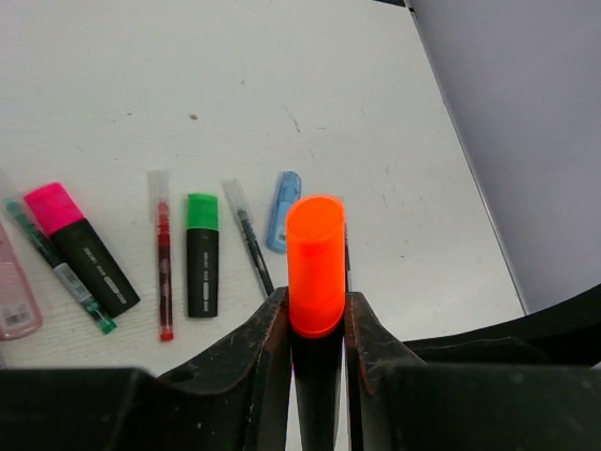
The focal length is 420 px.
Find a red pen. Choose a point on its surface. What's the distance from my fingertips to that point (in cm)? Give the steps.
Where the fingertips would meet: pixel (320, 300), depth ≈ 14.9 cm
Red pen: pixel (158, 178), depth ≈ 35.7 cm
Ahead = object depth - fingertip depth = 35.7 - 14.9 = 20.8 cm
Right of the fingertips ≈ -14.5 cm
Down from the fingertips ≈ -8.0 cm
Total distance = √(ahead² + right² + down²) = √(20.8² + (-14.5)² + (-8.0)²) = 26.6 cm
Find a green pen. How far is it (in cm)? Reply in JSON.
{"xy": [17, 211], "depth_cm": 29.2}
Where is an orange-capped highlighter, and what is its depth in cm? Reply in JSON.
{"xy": [316, 221], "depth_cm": 11.7}
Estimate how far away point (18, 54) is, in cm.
32.2
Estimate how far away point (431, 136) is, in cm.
58.3
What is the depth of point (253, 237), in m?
0.384
